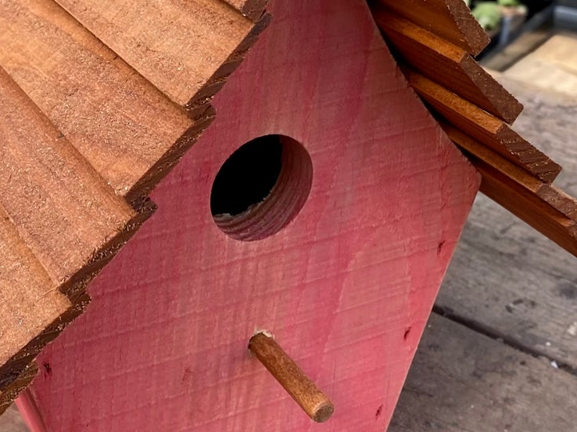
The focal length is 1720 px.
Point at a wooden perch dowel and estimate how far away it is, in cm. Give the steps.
Position in the image: (291, 377)
Edge pixels: (254, 335), (328, 418)
Apparent span = sqrt((328 - 254)**2 + (418 - 335)**2) = 111 px
Actual span ~ 3.1 cm
Distance from the camera = focal length * actual span / apparent span = 1720 * 3.1 / 111 = 48.0 cm
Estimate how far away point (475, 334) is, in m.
0.617
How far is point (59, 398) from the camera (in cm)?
47.4
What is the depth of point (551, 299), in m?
0.634
